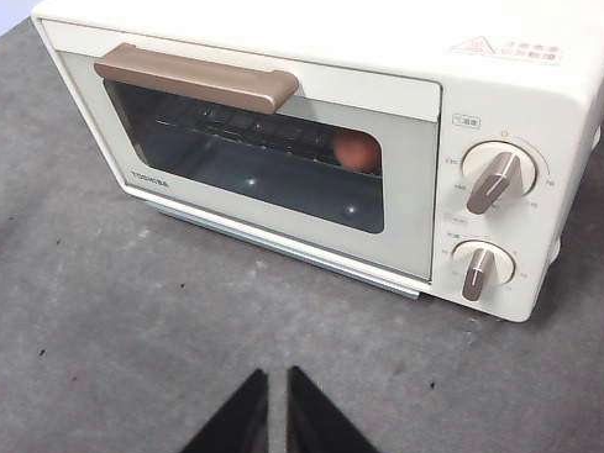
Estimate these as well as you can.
Operator: What's the distance to pixel (71, 101) from the camera position? I need it in centimeters.
Robot: Roughly 68cm.
Operator: Now determine: pixel (12, 435) or pixel (572, 216), which is farther from the camera?
Robot: Pixel (572, 216).
Operator: For this photo, is pixel (268, 369) or pixel (172, 279) closer to the camera?
Robot: Pixel (268, 369).
Operator: How far is pixel (172, 279) located from pixel (12, 435)? I need it in centimeters.
Robot: Roughly 16cm.
